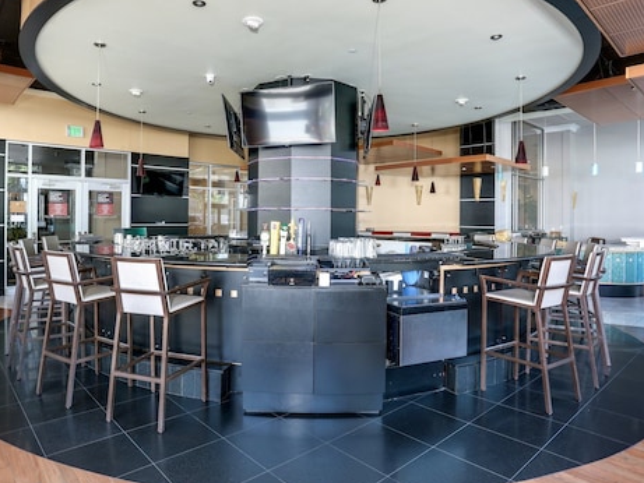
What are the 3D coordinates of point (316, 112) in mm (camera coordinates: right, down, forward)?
(-80, -1659, 5595)

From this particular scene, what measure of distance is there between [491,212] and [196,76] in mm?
8426

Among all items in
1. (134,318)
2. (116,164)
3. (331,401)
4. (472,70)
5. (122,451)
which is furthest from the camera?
(116,164)

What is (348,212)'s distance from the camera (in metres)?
6.43

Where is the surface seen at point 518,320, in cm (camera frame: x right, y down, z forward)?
(188, 75, 447)

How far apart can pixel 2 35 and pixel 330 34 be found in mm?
5126

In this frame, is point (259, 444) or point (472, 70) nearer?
point (259, 444)

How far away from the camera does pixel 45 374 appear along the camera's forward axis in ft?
13.2

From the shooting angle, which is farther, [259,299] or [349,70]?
[349,70]

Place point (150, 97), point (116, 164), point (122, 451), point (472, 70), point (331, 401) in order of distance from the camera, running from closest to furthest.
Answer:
point (122, 451), point (331, 401), point (472, 70), point (150, 97), point (116, 164)

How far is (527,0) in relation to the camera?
12.6ft

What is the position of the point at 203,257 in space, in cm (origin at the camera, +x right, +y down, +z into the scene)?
(-111, 15, 404)

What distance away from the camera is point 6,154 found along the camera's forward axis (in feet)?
24.6

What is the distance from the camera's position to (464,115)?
808cm

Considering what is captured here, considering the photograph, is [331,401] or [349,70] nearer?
[331,401]

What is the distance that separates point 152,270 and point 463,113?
6.61m

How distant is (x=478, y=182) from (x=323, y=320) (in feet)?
31.0

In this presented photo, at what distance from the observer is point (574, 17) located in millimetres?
4105

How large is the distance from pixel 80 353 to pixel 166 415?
1.67 metres

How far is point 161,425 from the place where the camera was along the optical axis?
3006mm

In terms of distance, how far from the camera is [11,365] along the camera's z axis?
4.15 metres

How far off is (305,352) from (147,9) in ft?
10.6

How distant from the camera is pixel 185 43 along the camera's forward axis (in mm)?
4465
